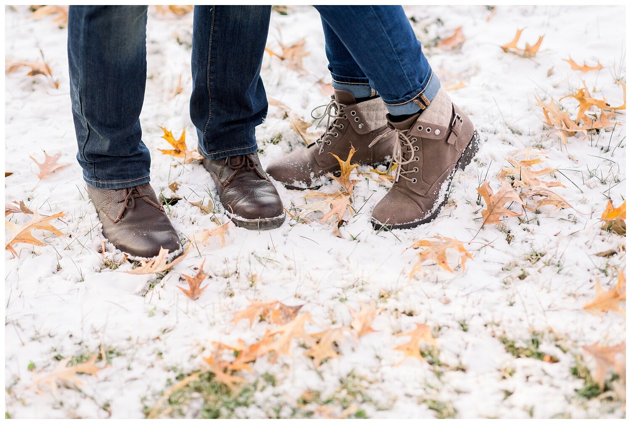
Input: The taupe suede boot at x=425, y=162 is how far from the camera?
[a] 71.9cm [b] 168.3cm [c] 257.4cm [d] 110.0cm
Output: [d] 110.0cm
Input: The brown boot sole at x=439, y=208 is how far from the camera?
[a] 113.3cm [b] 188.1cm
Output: [a] 113.3cm
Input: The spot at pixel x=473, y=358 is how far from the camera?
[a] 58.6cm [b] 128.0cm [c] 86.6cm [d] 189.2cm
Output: [c] 86.6cm
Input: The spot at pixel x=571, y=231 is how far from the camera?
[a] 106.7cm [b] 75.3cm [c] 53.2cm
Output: [a] 106.7cm
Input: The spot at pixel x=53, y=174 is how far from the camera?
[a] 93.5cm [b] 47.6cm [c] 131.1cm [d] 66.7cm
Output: [c] 131.1cm
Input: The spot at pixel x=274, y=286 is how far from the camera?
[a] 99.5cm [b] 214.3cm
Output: [a] 99.5cm
